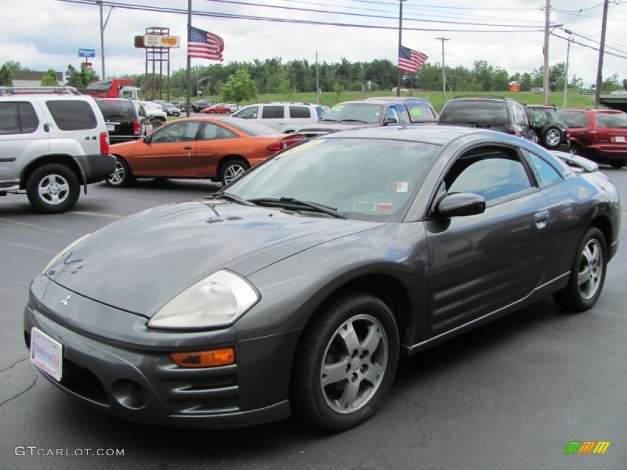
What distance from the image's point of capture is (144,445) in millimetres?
2854

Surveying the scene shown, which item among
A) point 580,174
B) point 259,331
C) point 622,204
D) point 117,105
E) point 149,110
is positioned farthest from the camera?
point 149,110

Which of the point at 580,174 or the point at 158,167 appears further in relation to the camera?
the point at 158,167

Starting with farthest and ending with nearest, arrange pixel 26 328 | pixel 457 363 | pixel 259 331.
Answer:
pixel 457 363 > pixel 26 328 > pixel 259 331

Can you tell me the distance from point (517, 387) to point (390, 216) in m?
1.24

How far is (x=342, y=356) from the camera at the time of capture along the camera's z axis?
9.78 ft

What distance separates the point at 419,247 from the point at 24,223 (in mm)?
6914

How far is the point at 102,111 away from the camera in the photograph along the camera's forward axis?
19.8m

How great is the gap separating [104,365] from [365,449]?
1.22m

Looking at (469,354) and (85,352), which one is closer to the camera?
(85,352)

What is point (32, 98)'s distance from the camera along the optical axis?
9.43m

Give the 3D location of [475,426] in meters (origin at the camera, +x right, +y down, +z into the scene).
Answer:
(0.81, 0.95, 3.11)

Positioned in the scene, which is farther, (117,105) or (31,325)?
(117,105)

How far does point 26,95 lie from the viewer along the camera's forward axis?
9.59m

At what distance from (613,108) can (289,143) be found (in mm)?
21843

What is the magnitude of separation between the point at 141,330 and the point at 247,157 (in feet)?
29.7

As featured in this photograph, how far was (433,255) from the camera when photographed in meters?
3.39

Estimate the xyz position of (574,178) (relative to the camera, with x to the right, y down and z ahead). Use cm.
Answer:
(201, -44, 481)

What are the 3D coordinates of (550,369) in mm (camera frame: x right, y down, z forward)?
(1463, 831, 3865)

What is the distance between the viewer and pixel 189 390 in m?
2.56

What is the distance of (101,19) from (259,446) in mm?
46899

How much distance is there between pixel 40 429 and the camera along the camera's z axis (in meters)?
2.98

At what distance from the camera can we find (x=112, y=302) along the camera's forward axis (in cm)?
276
